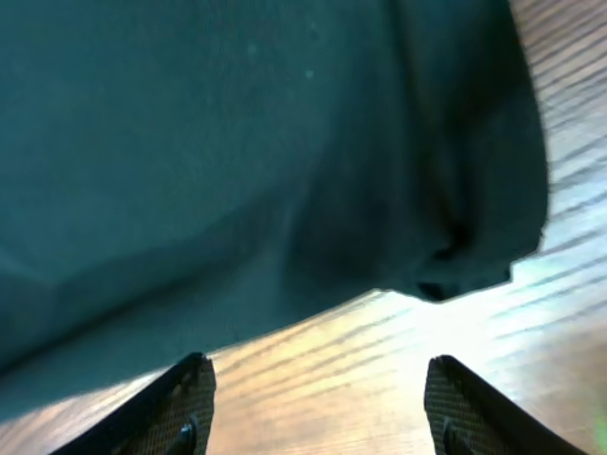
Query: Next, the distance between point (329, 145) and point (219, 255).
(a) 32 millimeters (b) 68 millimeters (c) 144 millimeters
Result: b
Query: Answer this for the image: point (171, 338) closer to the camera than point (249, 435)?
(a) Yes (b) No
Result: a
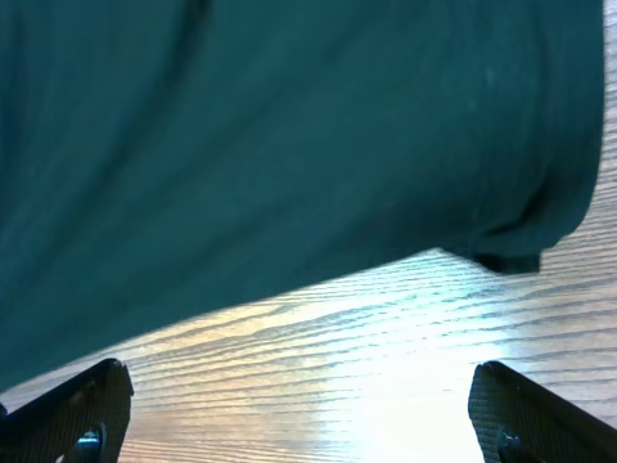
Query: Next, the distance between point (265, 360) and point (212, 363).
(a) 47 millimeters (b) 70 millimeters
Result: a
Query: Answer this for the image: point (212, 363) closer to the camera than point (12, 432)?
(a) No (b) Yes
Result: a
